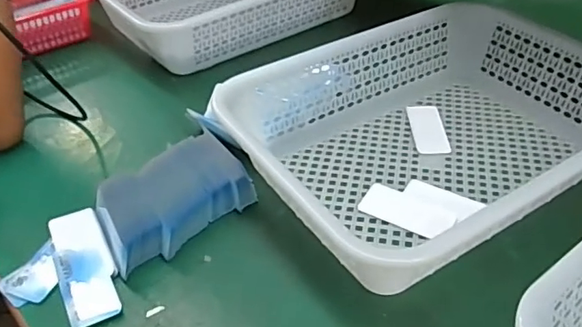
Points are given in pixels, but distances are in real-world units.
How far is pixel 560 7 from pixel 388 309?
69.4 cm

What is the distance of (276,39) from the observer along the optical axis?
0.727 meters

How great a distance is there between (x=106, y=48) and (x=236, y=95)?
353 mm

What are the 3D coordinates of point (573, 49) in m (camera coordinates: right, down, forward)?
(0.292, -0.118, 0.529)

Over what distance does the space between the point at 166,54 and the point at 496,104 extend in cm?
39.5

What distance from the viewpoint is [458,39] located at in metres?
0.614

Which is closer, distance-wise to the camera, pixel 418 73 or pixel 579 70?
pixel 579 70

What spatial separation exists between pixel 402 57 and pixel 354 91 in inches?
2.86

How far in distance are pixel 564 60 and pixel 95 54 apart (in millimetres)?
588

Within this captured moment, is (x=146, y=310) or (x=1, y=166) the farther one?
(x=1, y=166)

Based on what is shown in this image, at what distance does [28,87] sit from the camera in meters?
0.648

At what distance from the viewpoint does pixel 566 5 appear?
0.837 m

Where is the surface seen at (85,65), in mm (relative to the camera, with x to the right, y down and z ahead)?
(-274, -130, 716)

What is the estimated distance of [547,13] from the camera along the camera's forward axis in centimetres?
86.0

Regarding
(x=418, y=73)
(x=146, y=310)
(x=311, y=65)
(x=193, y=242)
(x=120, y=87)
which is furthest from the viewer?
(x=120, y=87)

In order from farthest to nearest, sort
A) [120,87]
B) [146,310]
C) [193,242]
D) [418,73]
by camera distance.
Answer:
[120,87]
[418,73]
[193,242]
[146,310]

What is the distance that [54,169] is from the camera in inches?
22.14

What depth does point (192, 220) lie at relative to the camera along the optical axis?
443 millimetres

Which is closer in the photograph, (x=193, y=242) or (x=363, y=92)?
(x=193, y=242)

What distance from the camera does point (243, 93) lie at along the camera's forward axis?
492mm

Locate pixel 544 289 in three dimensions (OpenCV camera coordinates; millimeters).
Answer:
(149, 74, 297)

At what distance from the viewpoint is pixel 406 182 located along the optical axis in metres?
0.488
